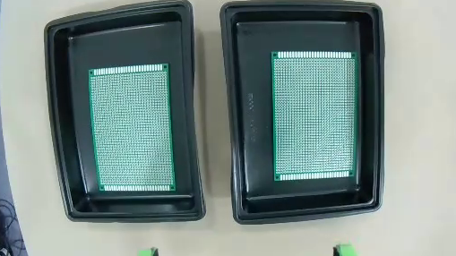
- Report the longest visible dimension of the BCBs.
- 120mm.
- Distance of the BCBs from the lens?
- 294mm.
